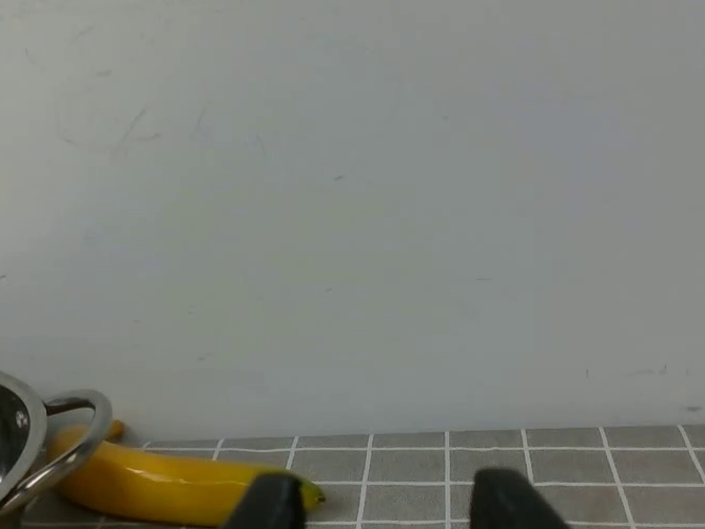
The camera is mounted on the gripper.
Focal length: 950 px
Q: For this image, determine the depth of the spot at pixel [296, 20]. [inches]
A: 20.1
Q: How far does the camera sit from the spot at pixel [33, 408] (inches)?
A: 19.0
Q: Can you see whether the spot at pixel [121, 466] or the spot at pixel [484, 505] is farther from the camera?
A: spot at pixel [121, 466]
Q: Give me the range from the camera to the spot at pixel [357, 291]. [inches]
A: 22.2
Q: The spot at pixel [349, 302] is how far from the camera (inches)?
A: 22.4
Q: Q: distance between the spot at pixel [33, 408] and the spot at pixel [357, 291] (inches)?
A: 7.6
